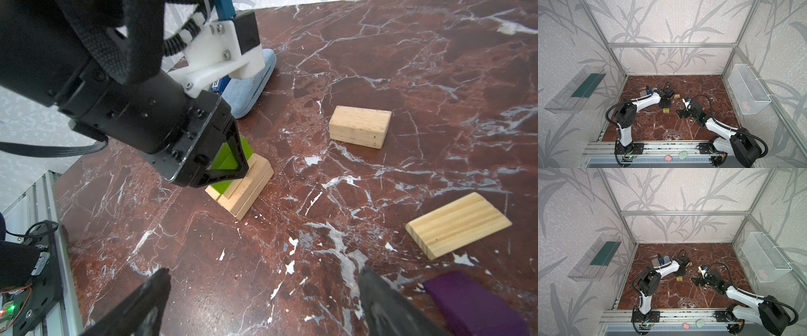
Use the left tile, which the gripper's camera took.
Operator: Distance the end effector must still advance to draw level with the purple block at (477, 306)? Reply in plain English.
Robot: About 1 cm.
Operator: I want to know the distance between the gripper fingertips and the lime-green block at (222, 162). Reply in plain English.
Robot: Approximately 12 cm.
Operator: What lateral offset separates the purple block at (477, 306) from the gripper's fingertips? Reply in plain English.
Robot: Probably 14 cm right.
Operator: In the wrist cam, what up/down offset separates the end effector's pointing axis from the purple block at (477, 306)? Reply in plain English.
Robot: Should be 4 cm down.
